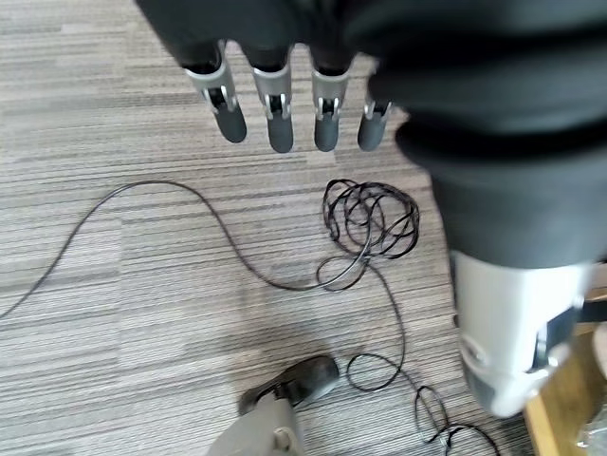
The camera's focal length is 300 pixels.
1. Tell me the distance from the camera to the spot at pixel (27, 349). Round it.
Approximately 0.51 meters.
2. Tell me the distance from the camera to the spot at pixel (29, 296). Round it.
Approximately 0.53 meters.
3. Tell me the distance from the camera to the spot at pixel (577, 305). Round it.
Approximately 0.08 meters.
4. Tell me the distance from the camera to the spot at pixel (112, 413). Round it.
Approximately 0.50 meters.
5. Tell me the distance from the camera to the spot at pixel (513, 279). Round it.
Approximately 0.08 meters.
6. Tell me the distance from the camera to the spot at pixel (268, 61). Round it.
Approximately 0.11 meters.
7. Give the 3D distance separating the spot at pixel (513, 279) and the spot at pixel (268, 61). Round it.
Approximately 0.11 meters.
